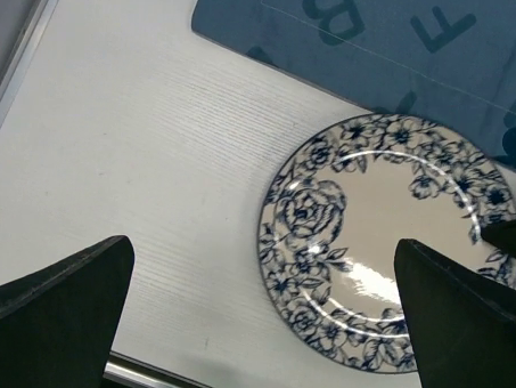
How much further along its pointing direction must the tool tip go to reach the level of the plate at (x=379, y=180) in inches? Answer in JSON. -> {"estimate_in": 6.9}
what sideways move puts the gripper in line with the plate in inches? Answer in JSON. Positive means right. -> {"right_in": 3.6}
